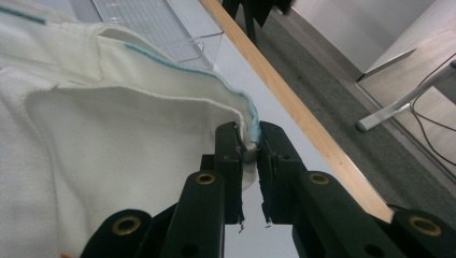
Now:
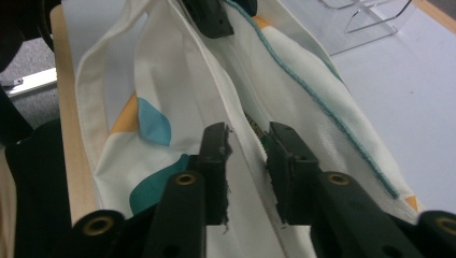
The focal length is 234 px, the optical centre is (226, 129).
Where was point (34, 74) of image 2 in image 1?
out of view
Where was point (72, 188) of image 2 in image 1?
out of view
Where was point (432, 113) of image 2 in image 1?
hidden
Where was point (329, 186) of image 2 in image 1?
on the gripper
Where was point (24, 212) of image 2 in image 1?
out of view
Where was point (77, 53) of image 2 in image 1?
out of view
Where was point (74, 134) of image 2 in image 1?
out of view
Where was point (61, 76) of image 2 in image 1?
out of view
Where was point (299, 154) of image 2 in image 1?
on the gripper
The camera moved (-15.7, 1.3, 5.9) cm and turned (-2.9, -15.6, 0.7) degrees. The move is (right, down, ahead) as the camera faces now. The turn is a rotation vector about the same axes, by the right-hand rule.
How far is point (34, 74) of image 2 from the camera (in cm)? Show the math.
In image 1: out of view, so can't triangulate
Depth ~ 117.9 cm
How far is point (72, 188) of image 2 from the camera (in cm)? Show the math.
In image 1: out of view, so can't triangulate
Depth ~ 25.0 cm
